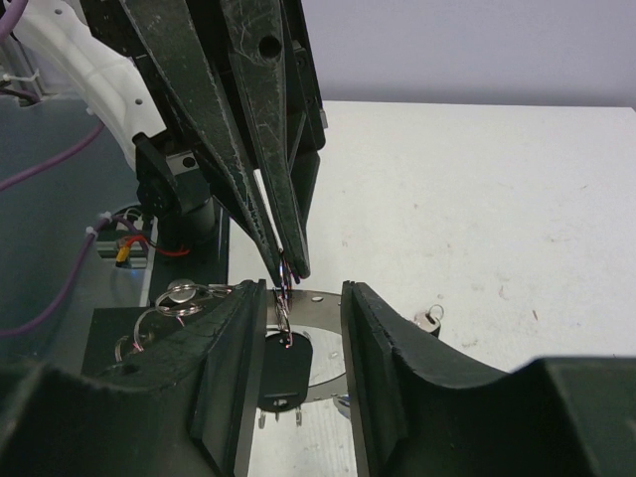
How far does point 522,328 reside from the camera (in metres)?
0.482

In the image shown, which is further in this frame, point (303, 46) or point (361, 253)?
point (361, 253)

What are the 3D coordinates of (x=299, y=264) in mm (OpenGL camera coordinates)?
(-6, -9, -151)

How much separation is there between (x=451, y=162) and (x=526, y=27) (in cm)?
23.8

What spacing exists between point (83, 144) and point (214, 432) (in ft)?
1.988

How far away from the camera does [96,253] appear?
1.578 ft

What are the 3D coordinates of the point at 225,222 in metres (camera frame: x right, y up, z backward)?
(-0.112, 0.020, -0.522)

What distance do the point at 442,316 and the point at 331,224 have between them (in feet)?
0.566

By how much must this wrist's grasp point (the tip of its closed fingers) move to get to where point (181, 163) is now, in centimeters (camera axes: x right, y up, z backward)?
(-11.8, 8.6, -23.9)

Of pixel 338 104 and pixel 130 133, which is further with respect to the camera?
pixel 338 104

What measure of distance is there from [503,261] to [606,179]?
0.267m

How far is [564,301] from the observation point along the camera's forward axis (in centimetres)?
51.1

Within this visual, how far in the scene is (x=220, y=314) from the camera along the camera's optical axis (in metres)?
0.109

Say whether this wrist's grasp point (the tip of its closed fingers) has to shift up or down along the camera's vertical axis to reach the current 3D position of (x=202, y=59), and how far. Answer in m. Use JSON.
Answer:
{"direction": "up", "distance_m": 0.080}

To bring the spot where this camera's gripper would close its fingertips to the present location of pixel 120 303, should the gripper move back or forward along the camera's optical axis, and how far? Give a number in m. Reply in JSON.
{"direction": "forward", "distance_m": 0.298}

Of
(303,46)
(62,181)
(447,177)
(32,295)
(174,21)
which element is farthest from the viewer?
(447,177)

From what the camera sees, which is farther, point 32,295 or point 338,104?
point 338,104

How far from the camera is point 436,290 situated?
0.501 metres

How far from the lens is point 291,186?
0.152 m

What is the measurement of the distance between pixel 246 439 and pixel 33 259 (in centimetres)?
46.2

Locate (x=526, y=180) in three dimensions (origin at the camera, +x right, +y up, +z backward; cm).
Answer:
(30.5, 8.5, -63.3)

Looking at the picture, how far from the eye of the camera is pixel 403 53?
666mm

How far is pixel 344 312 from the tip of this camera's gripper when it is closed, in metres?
0.017

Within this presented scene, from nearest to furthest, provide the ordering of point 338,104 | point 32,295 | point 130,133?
point 130,133, point 32,295, point 338,104

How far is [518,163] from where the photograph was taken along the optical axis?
65.4cm

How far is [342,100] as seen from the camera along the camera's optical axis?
724mm

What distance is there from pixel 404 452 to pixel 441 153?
0.631 meters
